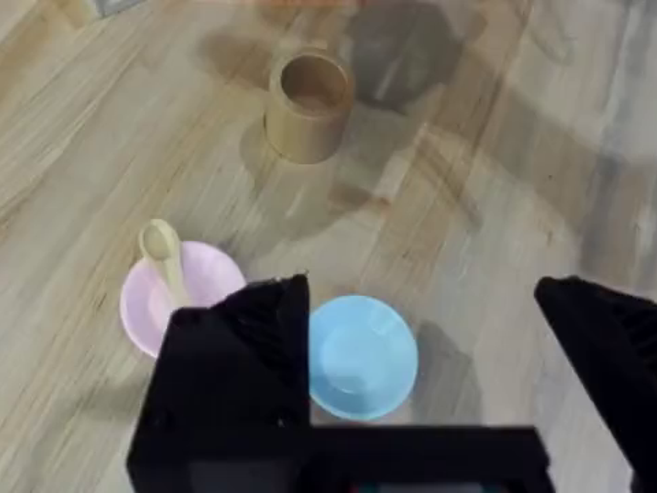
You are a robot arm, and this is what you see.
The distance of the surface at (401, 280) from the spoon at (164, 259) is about 16 centimeters.
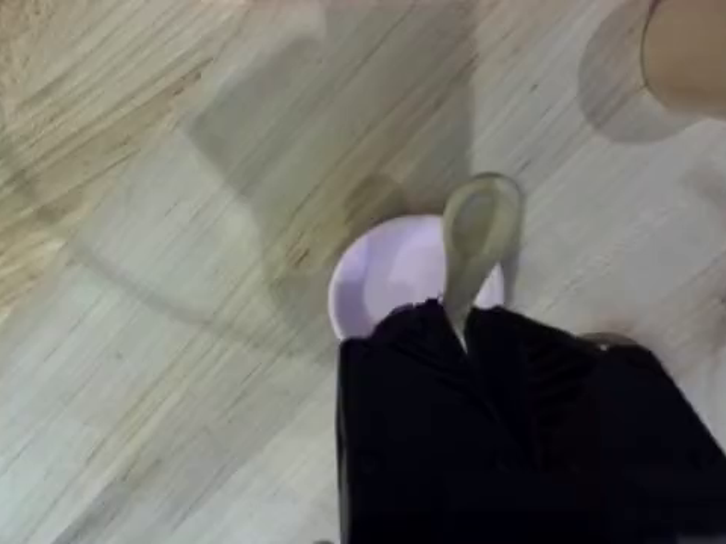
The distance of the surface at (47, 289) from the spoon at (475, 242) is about 19 centimeters.
